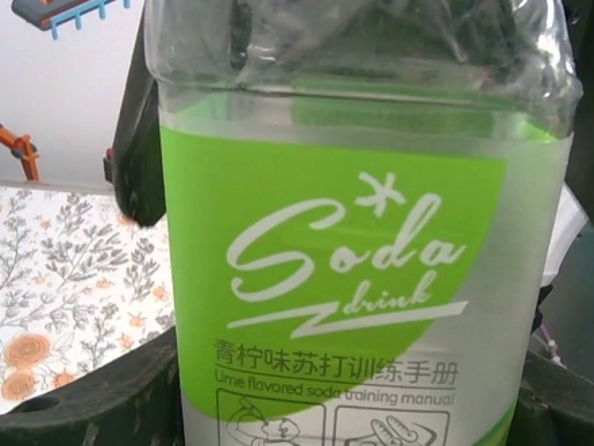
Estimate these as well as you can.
The surface at x=45, y=137 vs the surface at x=528, y=260: is the first one farther from the camera? Return JSON.
Answer: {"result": true}
How much distance lies between the surface at x=569, y=93 and the surface at x=498, y=299, point to point? Report lengths in inches. Return JSON.
Answer: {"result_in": 1.0}
In this picture, how far from the camera is the surface at x=149, y=261? Report lengths in inches. Return JSON.
Answer: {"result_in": 25.5}
